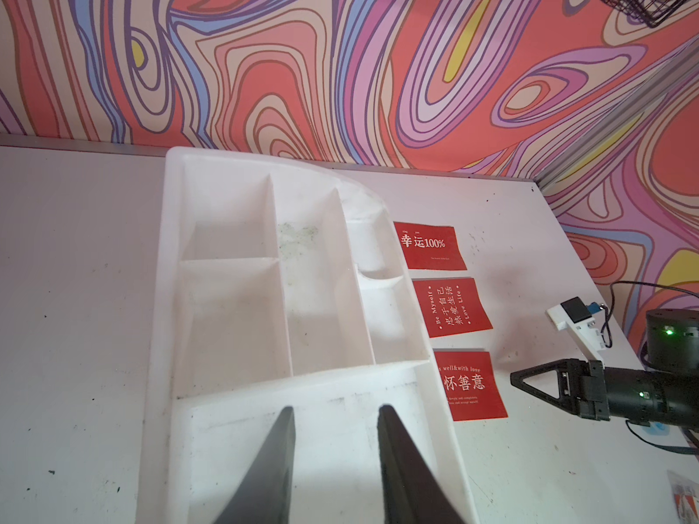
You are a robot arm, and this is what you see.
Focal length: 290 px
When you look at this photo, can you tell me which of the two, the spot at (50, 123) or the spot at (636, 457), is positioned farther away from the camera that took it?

The spot at (636, 457)

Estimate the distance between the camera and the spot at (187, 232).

Approx. 17.2 centimetres

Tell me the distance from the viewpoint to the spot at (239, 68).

Approx. 42.5 centimetres

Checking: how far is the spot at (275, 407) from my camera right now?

Approx. 17.9 centimetres

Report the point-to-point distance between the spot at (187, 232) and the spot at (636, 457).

Approx. 75.5 centimetres

